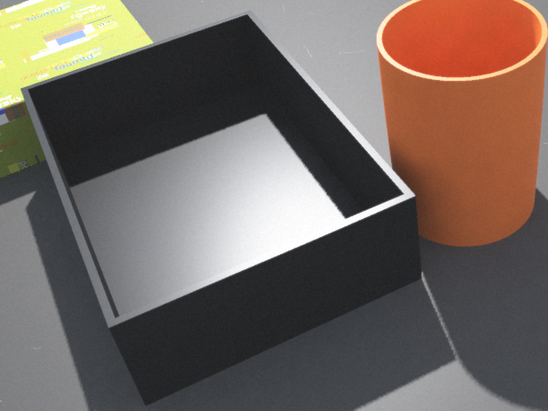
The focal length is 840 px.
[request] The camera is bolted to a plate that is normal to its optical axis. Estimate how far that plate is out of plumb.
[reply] about 42 deg
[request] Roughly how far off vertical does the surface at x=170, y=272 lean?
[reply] about 90 deg
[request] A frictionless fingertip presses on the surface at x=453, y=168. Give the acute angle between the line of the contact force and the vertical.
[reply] about 89 deg
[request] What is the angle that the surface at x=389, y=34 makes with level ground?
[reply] about 90 deg
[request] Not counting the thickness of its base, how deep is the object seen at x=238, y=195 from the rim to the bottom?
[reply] about 0.06 m
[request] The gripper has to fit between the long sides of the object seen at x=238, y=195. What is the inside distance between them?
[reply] about 0.15 m
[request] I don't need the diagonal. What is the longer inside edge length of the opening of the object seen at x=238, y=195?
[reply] about 0.21 m
